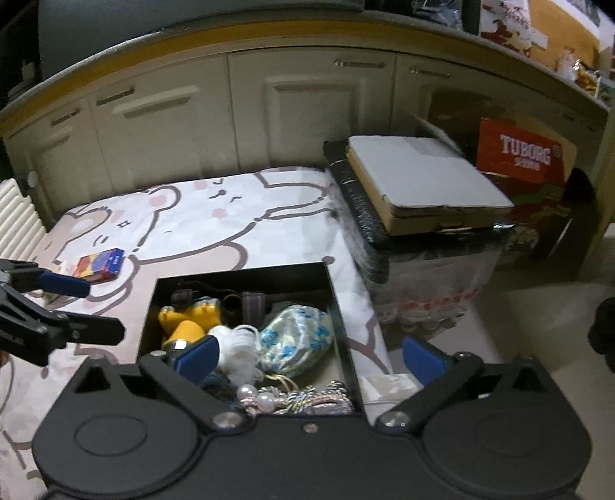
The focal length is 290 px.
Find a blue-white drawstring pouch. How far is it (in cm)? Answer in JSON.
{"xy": [298, 337], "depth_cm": 28.4}
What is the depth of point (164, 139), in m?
0.53
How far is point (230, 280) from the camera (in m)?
0.31
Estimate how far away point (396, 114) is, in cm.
55.4
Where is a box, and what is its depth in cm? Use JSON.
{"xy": [101, 266], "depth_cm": 37.3}
